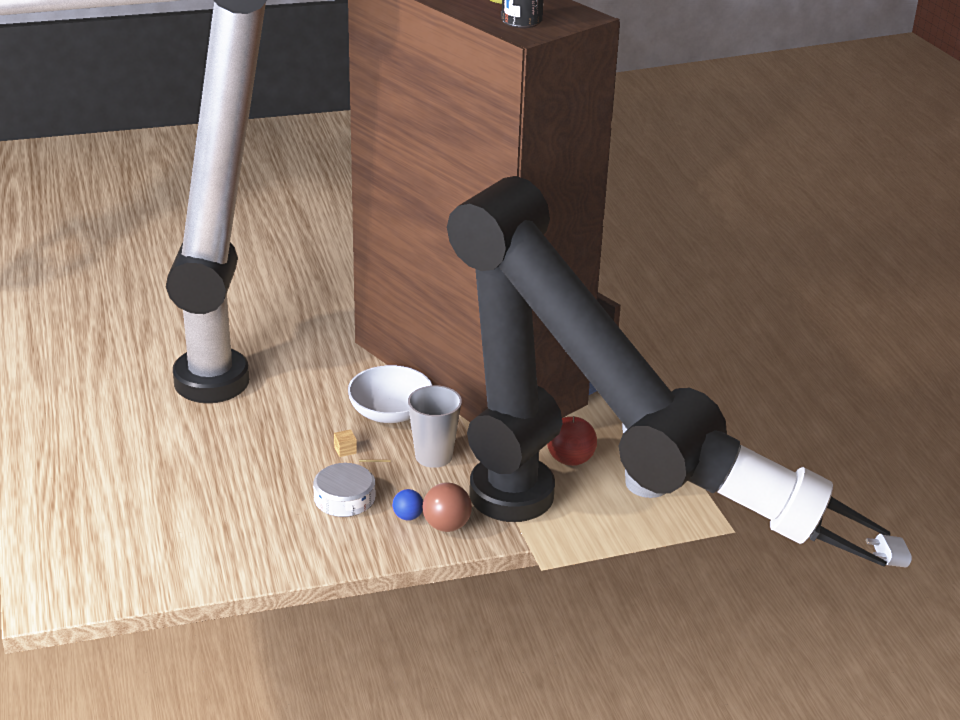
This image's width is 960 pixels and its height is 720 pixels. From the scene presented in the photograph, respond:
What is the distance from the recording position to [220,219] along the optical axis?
216.4cm

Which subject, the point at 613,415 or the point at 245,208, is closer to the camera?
the point at 613,415

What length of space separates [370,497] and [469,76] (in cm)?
58.7

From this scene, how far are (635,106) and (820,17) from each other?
35.83 inches

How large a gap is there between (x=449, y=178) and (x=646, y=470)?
1.830 feet

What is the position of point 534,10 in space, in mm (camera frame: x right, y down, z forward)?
(70, -446, 1946)

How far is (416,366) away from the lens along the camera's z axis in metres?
2.349

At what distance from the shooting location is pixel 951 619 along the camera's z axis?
3.002 meters

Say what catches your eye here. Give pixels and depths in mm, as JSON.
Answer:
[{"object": "bowl", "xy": [385, 392], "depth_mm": 2339}, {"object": "cube", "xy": [345, 443], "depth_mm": 2202}]

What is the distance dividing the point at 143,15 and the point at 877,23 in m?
3.343

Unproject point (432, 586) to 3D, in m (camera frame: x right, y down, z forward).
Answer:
(-0.095, 0.451, 3.039)

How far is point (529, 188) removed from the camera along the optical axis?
1925 millimetres

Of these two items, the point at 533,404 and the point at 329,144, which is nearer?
the point at 533,404

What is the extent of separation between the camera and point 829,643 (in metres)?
2.936

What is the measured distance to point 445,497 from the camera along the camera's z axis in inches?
80.36

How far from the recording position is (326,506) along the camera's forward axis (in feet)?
6.862

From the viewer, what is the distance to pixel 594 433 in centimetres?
219.0

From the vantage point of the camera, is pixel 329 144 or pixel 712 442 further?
pixel 329 144
